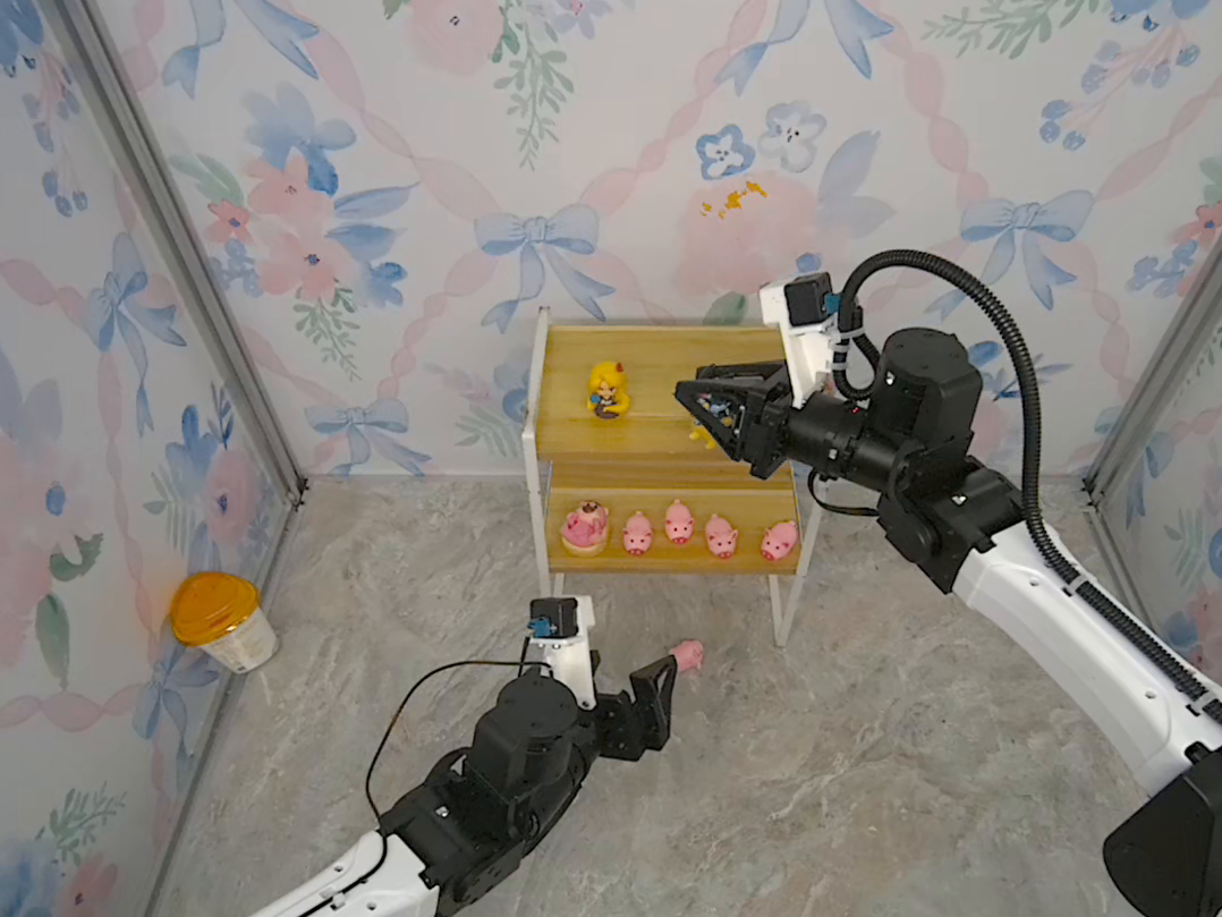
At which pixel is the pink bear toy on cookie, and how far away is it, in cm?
(584, 531), 92.4 cm
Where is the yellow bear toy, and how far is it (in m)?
(608, 379), 0.787 m
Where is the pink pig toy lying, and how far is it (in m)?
(721, 538), 0.928 m
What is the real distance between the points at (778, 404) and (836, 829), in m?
0.50
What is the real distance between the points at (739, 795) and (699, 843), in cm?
7.3
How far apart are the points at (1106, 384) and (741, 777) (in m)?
0.73
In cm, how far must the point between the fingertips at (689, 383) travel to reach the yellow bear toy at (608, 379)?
10.9
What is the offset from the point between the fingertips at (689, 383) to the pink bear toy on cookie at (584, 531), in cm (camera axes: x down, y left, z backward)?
11.3, 10.5, -21.6
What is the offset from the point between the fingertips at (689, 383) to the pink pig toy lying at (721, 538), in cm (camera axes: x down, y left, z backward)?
12.2, -4.6, -22.0
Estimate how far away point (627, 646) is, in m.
1.06
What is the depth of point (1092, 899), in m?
0.86
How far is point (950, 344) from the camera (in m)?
0.58
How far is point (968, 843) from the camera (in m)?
0.90
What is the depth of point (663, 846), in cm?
90.0
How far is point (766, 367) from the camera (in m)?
0.69
